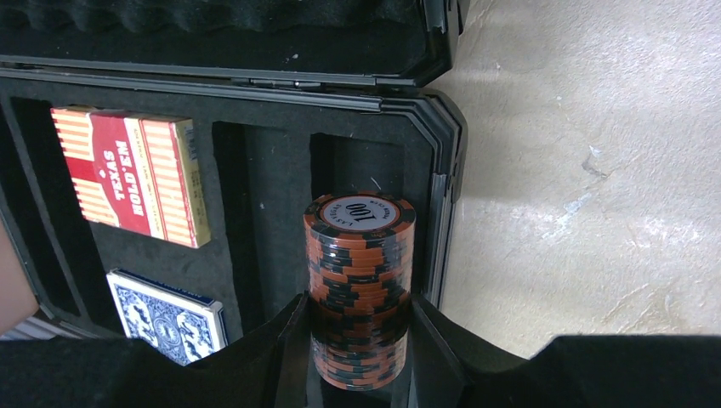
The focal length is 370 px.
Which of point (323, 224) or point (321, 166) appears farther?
point (321, 166)

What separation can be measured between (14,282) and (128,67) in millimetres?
386

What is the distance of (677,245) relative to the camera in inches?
6.44

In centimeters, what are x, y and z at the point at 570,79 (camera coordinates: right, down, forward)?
(8.6, -5.5, 15.5)

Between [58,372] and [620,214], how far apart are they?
0.649 feet

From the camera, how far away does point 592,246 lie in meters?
0.18

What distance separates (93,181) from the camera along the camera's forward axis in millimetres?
203

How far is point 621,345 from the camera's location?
33 mm

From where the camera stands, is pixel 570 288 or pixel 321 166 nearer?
pixel 321 166

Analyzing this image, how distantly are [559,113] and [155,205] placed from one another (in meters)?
0.20

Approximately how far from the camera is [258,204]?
0.663ft

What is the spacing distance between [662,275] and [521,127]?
97mm

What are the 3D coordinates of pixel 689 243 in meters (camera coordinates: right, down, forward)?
(0.143, 0.015, 0.162)

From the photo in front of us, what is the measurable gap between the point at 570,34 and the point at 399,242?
11.4 centimetres

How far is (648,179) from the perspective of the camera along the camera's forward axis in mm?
158

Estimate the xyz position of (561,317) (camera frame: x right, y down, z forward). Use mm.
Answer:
(105, 59, 198)

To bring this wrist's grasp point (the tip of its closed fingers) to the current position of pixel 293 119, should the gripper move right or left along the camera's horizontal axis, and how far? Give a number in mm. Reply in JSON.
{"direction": "left", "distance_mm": 28}

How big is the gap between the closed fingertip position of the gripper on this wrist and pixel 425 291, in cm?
3.1

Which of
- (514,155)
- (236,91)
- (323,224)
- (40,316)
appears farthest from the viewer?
(40,316)

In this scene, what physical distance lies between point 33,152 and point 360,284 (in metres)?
0.25

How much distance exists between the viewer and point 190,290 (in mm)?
219

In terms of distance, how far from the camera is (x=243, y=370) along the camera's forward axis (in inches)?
2.60

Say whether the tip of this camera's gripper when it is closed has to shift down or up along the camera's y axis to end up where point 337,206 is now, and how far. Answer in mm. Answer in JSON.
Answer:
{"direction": "up", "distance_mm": 37}

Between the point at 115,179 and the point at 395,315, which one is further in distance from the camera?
the point at 115,179

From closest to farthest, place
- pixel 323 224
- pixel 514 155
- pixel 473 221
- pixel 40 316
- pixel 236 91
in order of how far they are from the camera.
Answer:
pixel 323 224 → pixel 236 91 → pixel 514 155 → pixel 473 221 → pixel 40 316

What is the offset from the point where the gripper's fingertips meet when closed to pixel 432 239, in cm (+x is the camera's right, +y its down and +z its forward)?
(2.9, -2.4, 0.4)

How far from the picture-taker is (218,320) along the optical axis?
0.694 feet
